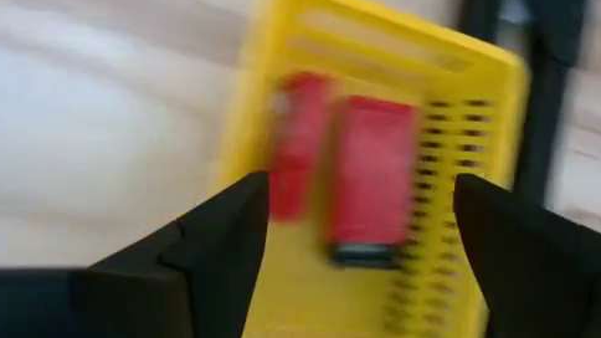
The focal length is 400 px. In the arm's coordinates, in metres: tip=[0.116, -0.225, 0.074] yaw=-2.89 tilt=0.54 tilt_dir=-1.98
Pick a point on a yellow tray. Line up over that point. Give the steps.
Yellow tray: pixel (462, 118)
Where the gripper would land: (310, 175)
Error right in the image ≈ 0.080 m
Error up in the image ≈ 0.025 m
Image right, in the arm's axes = (cos(yaw), sin(yaw)) = (cos(-2.89), sin(-2.89)) = (-0.969, -0.249)
Image up, in the arm's axes = (-sin(yaw), cos(yaw)) = (0.249, -0.969)
Move = error right × image right + error up × image up = 0.080 × (-0.969, -0.249) + 0.025 × (0.249, -0.969) = (-0.071, -0.044) m
Goal = tip + move = (0.116, -0.225) + (-0.071, -0.044) = (0.045, -0.269) m
Distance to move = √((-0.071)² + (-0.044)²) = 0.084 m
Already lined up (within 0.02 m)? 0.084 ≥ 0.02, so no
